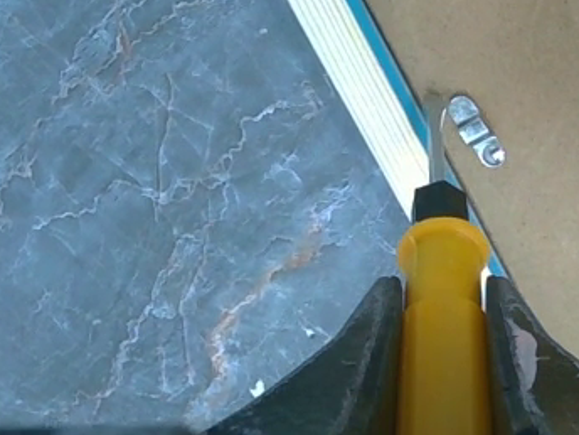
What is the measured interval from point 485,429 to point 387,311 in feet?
0.086

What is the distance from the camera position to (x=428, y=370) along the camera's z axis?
11.4cm

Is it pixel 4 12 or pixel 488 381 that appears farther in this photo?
pixel 4 12

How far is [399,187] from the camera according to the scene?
0.224 meters

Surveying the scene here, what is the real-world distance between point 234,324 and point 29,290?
8.8 cm

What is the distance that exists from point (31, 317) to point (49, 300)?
14 mm

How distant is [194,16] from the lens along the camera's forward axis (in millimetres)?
233

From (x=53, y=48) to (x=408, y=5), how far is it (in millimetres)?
126

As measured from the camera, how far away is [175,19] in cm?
23.6

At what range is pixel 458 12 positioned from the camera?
0.618 feet

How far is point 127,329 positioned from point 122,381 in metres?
0.027

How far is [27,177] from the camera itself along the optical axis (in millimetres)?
290

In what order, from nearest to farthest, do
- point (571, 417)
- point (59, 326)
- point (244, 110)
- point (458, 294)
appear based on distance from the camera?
point (571, 417), point (458, 294), point (244, 110), point (59, 326)

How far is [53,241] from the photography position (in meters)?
0.298

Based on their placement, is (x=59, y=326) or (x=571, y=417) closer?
(x=571, y=417)

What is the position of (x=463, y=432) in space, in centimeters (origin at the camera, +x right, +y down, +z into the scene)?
(2.5, 3.1, 10.3)

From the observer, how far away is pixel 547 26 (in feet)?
0.590

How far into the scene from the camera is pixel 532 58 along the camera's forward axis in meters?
0.185

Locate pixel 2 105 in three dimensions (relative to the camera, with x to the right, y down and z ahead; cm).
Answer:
(-9.7, -3.9, 27.9)

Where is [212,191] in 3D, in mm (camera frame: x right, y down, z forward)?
(-24, -9, 259)

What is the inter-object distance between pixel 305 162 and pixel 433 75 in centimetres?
5.7

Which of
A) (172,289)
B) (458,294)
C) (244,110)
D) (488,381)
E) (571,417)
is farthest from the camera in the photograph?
(172,289)
